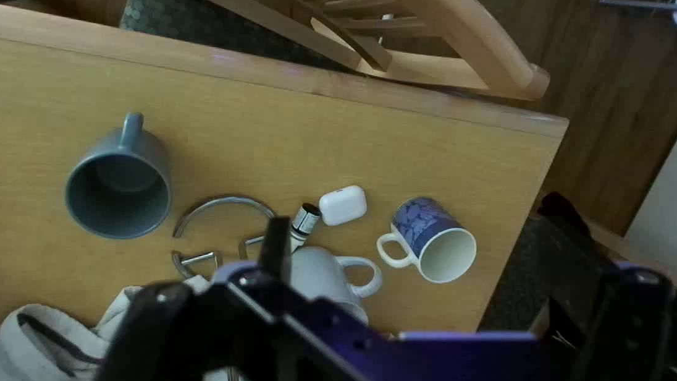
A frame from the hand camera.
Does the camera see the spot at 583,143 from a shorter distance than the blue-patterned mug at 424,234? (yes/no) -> no
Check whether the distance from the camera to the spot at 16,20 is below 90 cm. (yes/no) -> yes
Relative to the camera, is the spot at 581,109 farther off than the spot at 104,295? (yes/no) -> yes
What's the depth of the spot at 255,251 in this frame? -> The depth of the spot at 255,251 is 58 cm.
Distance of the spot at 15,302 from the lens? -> The image puts the spot at 15,302 at a depth of 51 cm.
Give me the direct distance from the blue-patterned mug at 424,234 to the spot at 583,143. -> The spot at 583,143 lies at a distance from the blue-patterned mug at 424,234 of about 159 cm.
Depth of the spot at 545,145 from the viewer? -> The depth of the spot at 545,145 is 65 cm.
